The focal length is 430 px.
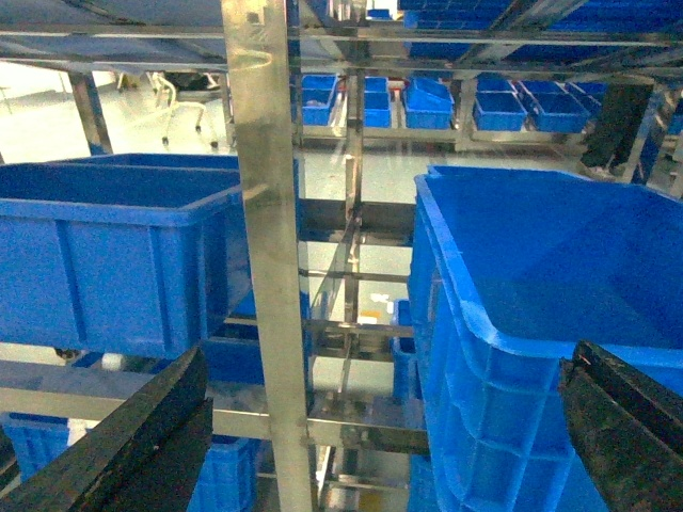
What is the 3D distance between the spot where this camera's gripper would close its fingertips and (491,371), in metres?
0.157

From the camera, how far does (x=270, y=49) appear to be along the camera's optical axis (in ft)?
0.843

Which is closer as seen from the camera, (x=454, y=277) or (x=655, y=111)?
(x=454, y=277)

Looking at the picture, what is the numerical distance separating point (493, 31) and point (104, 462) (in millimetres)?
597

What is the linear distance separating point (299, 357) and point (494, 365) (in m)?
0.188

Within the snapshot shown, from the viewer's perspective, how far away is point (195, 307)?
1.575 ft

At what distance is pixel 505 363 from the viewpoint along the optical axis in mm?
233

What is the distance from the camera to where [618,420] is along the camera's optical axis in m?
0.085

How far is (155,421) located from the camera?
76mm

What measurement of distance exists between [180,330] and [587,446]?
0.442 m

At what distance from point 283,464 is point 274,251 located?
25.7cm

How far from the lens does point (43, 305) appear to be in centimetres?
47.1

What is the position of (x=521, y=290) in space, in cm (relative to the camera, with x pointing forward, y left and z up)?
(64.4, -24.8, -3.8)

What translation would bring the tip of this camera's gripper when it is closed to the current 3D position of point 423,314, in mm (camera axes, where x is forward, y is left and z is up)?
(384, -69, -32)

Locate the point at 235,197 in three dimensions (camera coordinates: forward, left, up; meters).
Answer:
(0.526, 0.144, 0.082)

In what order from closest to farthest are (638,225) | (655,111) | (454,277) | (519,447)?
(519,447) → (454,277) → (638,225) → (655,111)

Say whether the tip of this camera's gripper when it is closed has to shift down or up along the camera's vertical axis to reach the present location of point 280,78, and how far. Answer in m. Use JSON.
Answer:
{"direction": "up", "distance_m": 0.137}

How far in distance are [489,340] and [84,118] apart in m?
1.144

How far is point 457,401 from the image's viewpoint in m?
0.283

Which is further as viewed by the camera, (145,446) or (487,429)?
(487,429)

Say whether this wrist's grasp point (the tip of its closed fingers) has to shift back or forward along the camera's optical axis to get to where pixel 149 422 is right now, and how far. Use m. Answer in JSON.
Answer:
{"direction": "back", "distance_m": 0.025}

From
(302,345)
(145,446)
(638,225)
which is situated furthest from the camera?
(638,225)

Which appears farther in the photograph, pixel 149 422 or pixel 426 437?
pixel 426 437

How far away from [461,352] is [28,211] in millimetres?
432

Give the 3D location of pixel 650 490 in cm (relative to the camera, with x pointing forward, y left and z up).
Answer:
(7.9, -5.4, -4.1)

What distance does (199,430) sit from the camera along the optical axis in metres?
0.096

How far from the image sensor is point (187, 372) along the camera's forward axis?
0.088m
